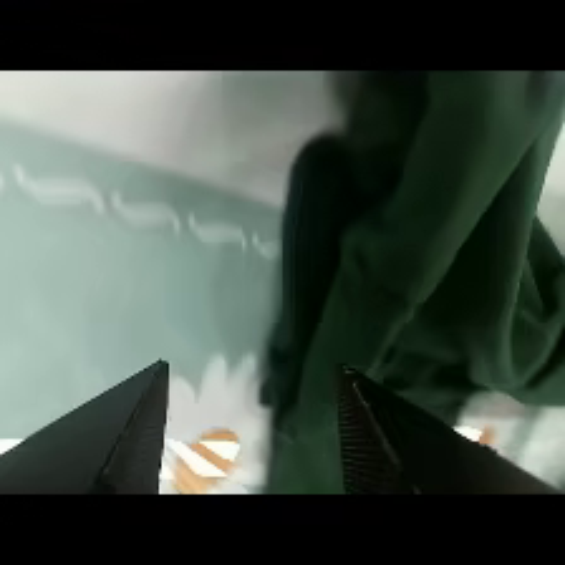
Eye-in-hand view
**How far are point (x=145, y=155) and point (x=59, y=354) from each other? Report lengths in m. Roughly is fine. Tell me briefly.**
Straight-line distance, point (x=145, y=155) to point (x=59, y=354): 0.08 m.

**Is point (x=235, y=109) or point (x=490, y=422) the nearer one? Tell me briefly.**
Measured from the camera, the closer of point (x=235, y=109) and point (x=490, y=422) is point (x=235, y=109).

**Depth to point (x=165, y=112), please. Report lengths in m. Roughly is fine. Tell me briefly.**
Relative to the camera, point (x=165, y=112) sits at a depth of 0.22 m.

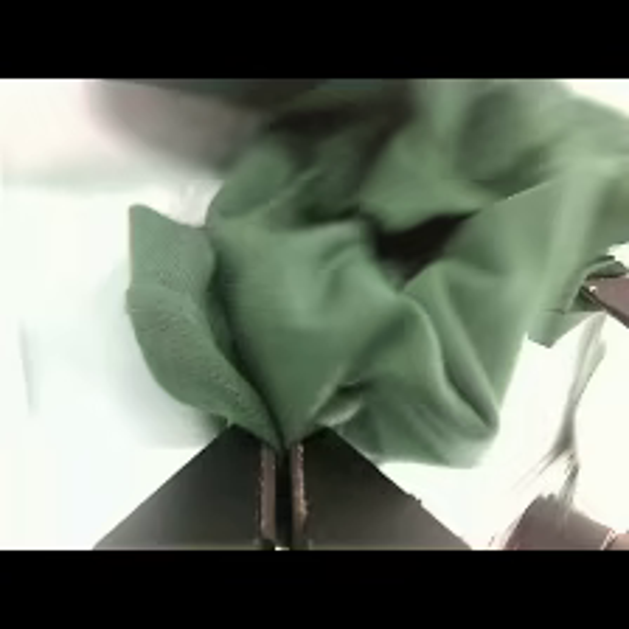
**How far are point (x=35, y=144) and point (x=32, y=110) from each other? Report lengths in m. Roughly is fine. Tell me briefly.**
Straight-line distance, point (x=35, y=144) to point (x=32, y=110): 0.01 m.

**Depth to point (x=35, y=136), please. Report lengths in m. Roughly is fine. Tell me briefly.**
Relative to the camera, point (x=35, y=136) sits at a depth of 0.19 m.

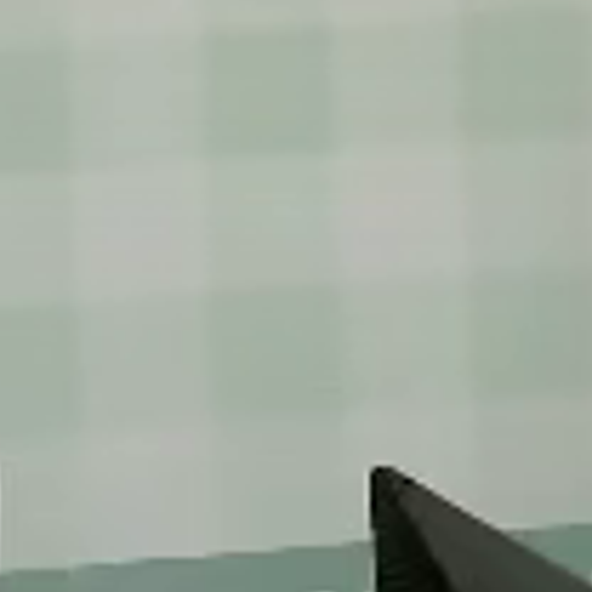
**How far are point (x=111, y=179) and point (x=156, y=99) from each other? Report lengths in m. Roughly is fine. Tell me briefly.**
Straight-line distance, point (x=111, y=179) to point (x=156, y=99): 0.03 m.

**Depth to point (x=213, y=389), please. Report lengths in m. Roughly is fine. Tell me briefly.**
Relative to the camera, point (x=213, y=389) sits at a depth of 0.40 m.

